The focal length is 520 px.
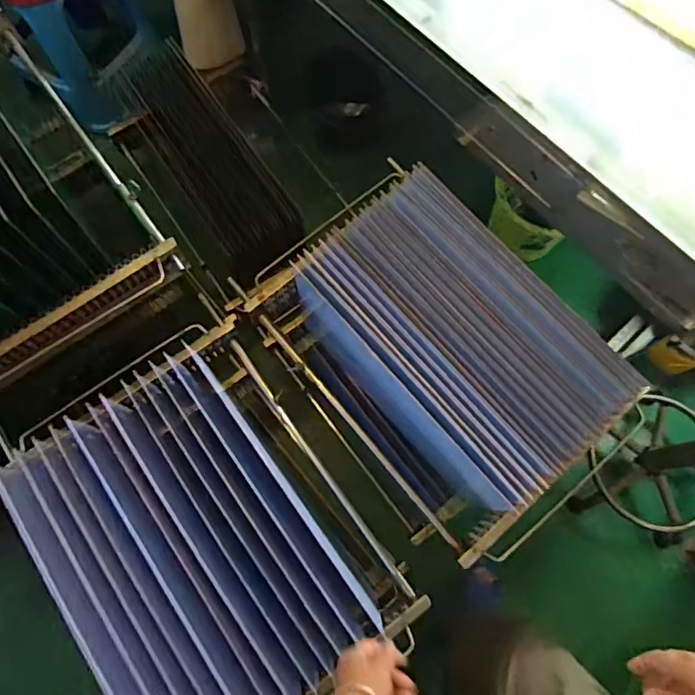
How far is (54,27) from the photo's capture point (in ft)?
4.162

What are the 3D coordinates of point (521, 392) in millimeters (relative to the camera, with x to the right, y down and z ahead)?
(251, 65, 747)

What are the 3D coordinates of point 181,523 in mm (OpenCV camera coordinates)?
(-217, 230, 680)

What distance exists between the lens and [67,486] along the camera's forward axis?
0.693 meters

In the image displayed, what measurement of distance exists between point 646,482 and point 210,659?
3.489 ft

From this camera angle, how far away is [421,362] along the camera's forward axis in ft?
2.519

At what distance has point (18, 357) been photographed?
2.414ft

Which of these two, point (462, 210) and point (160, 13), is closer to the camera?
point (462, 210)

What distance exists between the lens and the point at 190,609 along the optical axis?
2.140ft

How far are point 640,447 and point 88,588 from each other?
119.0 centimetres

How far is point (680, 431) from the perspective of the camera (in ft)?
4.126

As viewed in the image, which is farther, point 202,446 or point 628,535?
point 628,535

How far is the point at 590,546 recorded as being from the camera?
126.1cm

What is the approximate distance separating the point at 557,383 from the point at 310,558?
0.423 metres

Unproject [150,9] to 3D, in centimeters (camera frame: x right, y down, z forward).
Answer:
(-50.7, -86.9, 133.6)

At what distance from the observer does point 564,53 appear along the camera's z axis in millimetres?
810

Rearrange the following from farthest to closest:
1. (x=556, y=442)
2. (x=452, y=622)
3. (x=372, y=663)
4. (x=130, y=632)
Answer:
(x=452, y=622)
(x=556, y=442)
(x=130, y=632)
(x=372, y=663)

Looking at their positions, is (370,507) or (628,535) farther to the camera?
(628,535)

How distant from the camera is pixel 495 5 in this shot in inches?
33.39

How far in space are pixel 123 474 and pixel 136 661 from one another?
0.225 metres

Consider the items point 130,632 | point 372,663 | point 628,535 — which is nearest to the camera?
point 372,663

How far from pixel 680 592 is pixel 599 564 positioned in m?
0.179

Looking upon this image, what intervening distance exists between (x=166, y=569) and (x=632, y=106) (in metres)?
0.922
